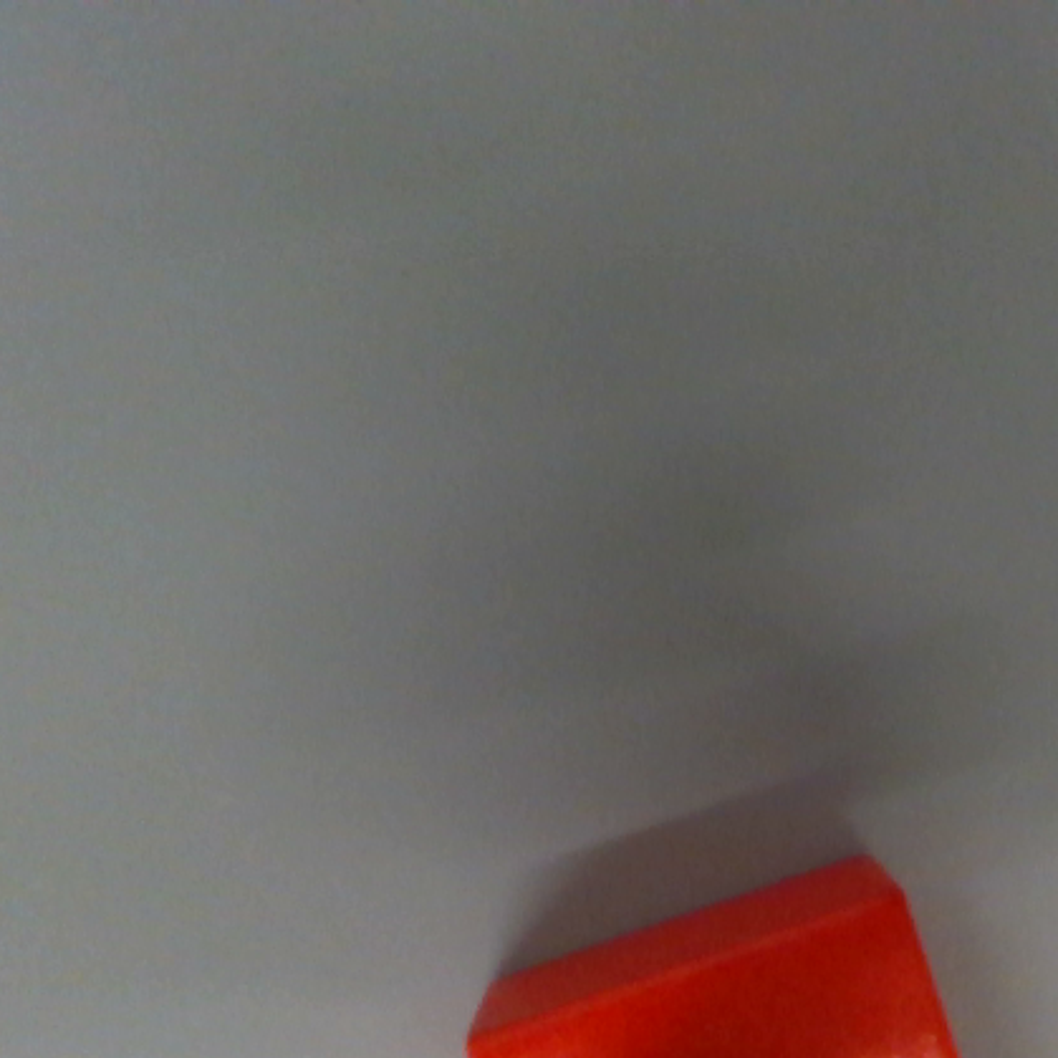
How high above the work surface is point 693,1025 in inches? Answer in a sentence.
Its height is 0.8 inches.

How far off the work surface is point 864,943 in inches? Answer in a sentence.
It's 0.7 inches up.

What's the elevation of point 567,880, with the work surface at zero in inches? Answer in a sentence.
Its height is 0.0 inches.

